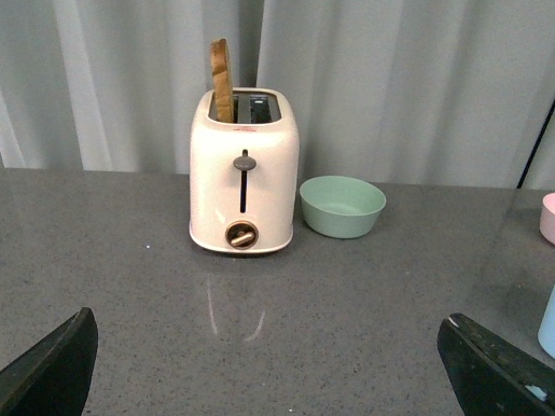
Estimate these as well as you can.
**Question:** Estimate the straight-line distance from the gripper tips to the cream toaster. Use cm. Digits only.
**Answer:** 36.9

